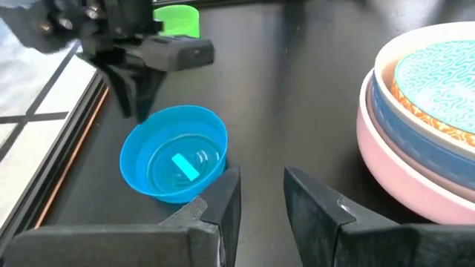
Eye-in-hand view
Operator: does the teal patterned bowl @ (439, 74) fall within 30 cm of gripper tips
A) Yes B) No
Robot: A
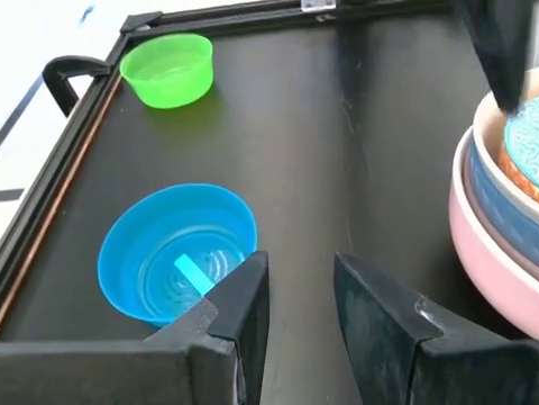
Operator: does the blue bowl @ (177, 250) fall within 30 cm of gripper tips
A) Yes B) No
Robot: A
